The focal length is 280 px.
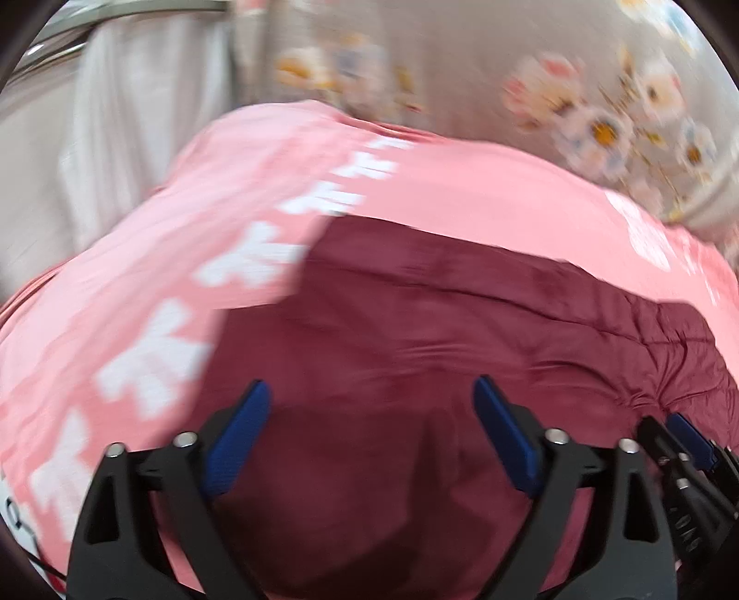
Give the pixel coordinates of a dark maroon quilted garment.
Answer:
(415, 333)

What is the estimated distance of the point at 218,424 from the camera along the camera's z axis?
0.074 meters

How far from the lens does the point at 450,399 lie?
14.0 centimetres

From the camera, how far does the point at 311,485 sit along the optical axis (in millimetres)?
105

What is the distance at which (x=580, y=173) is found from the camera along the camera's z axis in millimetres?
499

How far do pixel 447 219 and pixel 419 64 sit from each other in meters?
0.404

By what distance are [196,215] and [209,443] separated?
0.381 m

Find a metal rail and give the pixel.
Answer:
(138, 9)

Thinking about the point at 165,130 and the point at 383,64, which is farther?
the point at 383,64

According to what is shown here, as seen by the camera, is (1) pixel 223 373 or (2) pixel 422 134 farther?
(2) pixel 422 134

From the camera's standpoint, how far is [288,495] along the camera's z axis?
3.94 inches

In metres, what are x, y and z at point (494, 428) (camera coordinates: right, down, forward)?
(0.044, 0.045, 0.085)

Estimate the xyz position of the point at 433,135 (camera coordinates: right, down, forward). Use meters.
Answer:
(0.150, -0.383, 0.574)

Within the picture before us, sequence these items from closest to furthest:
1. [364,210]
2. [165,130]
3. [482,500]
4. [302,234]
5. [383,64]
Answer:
[482,500] < [302,234] < [364,210] < [165,130] < [383,64]

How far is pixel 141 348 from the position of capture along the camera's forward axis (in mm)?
174

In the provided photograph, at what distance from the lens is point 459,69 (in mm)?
421

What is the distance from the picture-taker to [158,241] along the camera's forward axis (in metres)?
0.292

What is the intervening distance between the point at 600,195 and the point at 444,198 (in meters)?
0.446

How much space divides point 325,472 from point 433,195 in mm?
387
